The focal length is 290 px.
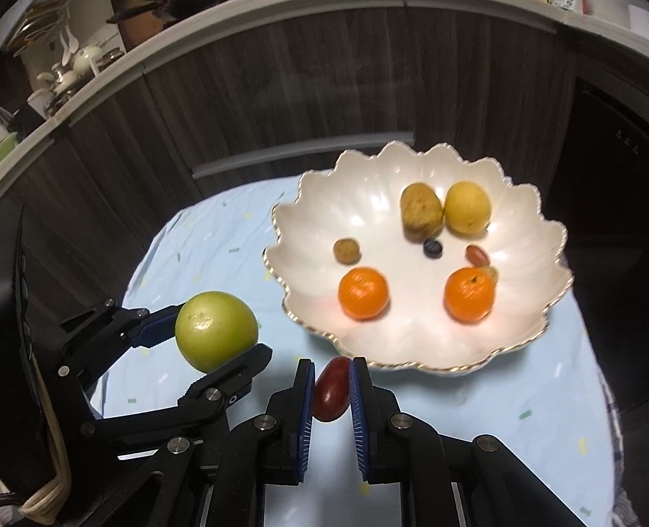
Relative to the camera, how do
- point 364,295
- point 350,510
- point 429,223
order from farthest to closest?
point 429,223
point 364,295
point 350,510

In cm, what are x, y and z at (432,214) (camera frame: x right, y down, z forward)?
(11.3, -5.3, 28.2)

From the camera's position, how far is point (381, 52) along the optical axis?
0.457 m

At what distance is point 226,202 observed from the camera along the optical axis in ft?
1.411

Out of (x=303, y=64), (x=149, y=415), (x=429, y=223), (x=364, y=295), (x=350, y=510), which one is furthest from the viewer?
(x=303, y=64)

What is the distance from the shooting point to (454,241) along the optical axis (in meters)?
0.291

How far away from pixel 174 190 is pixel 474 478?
89.2cm

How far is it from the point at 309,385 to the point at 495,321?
0.640ft

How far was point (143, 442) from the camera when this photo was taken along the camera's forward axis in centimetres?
8.0

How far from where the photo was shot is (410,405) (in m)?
0.199

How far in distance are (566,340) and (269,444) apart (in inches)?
10.63

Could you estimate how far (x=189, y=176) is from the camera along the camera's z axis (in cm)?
71.4

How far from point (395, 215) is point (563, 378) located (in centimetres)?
25.6

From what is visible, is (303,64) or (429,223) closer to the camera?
(429,223)

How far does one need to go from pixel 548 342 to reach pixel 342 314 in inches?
7.76

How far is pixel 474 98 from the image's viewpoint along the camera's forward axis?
0.499m

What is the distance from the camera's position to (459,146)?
60.3 centimetres

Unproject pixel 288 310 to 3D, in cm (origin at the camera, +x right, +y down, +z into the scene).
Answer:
(-2.5, 3.3, 19.8)

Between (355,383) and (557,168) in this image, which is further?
(557,168)

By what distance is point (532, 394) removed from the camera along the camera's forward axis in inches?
6.81

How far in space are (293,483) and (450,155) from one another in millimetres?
354

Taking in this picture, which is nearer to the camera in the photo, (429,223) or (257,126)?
(429,223)

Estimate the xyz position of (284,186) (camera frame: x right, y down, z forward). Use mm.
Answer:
(-61, -118, 424)
